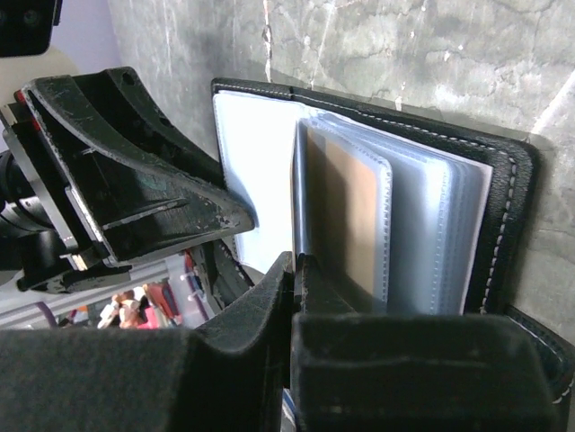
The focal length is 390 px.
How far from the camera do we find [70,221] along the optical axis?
0.705ft

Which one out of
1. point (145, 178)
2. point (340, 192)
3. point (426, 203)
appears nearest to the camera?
point (426, 203)

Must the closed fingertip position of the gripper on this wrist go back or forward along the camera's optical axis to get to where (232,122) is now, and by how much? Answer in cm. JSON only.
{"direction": "forward", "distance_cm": 3.2}

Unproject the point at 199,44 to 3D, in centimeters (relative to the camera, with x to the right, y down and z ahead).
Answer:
(-5.6, -11.0, 25.3)

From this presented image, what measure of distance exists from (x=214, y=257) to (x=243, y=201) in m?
0.192

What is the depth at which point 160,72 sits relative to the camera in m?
0.378

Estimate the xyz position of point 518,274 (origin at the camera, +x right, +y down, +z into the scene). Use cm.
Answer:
(5.5, 1.4, 8.9)

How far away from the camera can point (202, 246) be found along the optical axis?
1.204ft

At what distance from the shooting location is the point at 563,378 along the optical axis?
0.081 metres

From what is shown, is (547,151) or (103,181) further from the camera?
(103,181)

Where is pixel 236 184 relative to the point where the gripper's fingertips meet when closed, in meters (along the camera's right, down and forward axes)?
(-0.030, -0.034, 0.051)

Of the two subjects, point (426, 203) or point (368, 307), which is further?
point (368, 307)

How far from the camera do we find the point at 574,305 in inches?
3.12

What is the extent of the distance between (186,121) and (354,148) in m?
0.254

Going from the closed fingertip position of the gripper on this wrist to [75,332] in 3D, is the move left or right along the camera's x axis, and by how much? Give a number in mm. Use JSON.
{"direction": "left", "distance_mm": 23}

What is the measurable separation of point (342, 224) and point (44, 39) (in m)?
0.196

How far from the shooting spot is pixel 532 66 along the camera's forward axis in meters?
0.074

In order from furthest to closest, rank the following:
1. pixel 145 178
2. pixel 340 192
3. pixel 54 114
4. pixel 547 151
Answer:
pixel 145 178 → pixel 54 114 → pixel 340 192 → pixel 547 151

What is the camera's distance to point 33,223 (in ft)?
0.814

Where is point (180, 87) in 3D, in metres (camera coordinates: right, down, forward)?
(-0.088, -0.106, 0.328)

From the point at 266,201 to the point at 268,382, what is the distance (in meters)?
0.128

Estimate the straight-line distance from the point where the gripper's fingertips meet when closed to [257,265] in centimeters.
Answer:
7.0

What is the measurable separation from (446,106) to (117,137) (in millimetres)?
167

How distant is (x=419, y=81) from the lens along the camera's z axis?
101mm

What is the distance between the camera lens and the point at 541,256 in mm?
83

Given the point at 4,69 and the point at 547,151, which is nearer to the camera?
the point at 547,151

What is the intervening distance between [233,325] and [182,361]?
47mm
